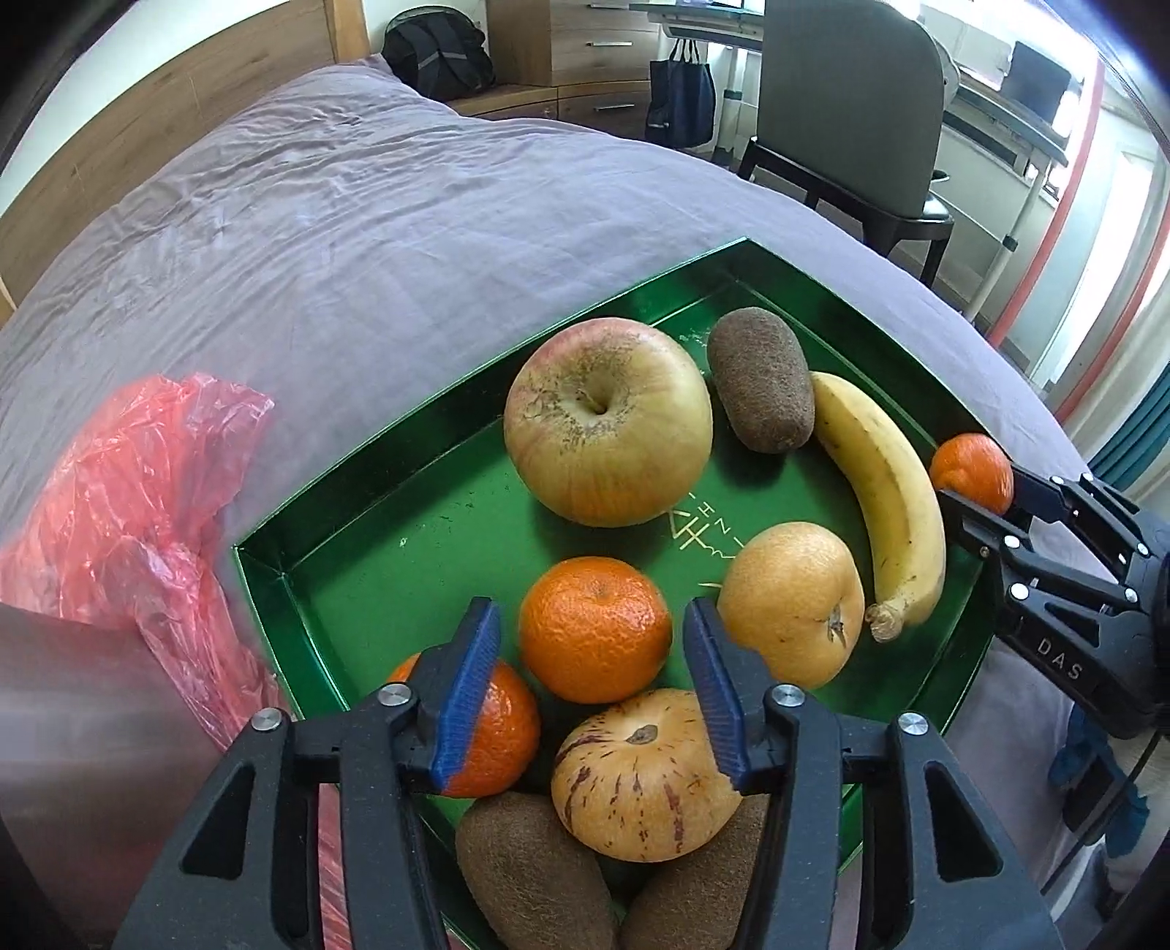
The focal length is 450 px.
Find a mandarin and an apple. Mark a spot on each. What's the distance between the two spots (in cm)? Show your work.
Mandarin: at (594, 629), depth ≈ 11.4 cm
Apple: at (608, 421), depth ≈ 12.6 cm
Offset across the image ≈ 5.6 cm
Depth offset = 12.6 - 11.4 = 1.2 cm
Distance = sqrt(offset across the image^2 + depth offset^2) = sqrt(5.6^2 + 1.2^2) = 5.7 cm
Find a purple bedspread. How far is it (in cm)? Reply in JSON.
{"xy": [330, 242], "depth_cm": 27.8}
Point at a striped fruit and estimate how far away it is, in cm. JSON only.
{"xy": [644, 775], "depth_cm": 8.9}
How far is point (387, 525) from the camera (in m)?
0.17
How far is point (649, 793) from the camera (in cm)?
8.6
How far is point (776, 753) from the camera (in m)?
0.06
